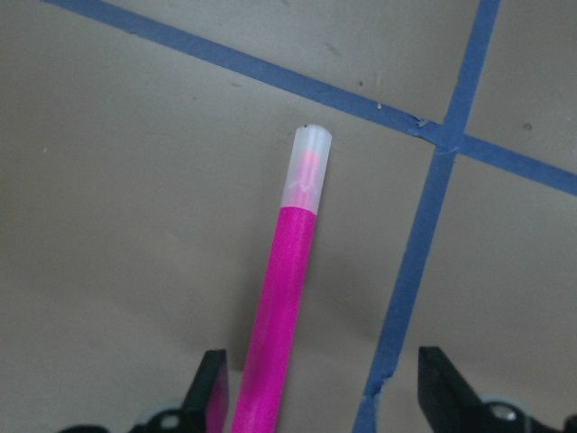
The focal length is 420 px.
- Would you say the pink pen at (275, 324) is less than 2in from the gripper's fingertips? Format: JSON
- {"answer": true}
